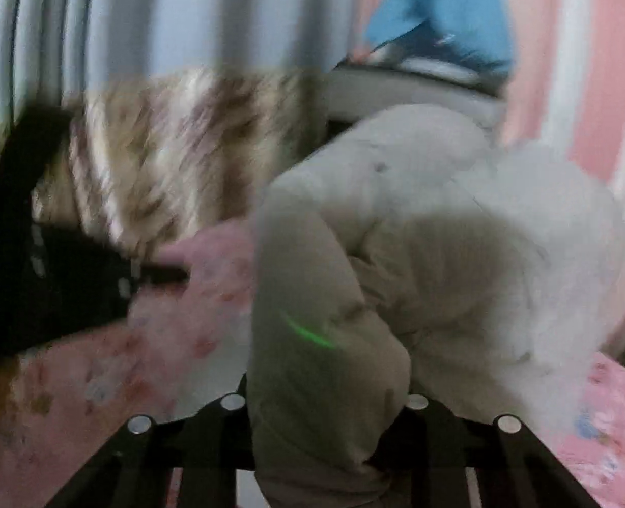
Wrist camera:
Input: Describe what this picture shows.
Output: A blurry view from a gripper camera shows a bulky off-white piece of fabric close up in a room with patterned furnishings.
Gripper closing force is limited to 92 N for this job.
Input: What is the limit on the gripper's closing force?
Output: The closing force is limited to 92 N.
Input: Need to know if pixel (489, 97) is further from the camera than pixel (196, 430). True or false?
Output: true
Input: How far back from the lens is the point seen at (449, 13)?
Output: 43.8 cm
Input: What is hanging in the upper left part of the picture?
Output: It is a curtain, pale grey-blue at the top with a shiny brown and cream pattern below.
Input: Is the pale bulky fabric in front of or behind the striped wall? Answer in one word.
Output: Front
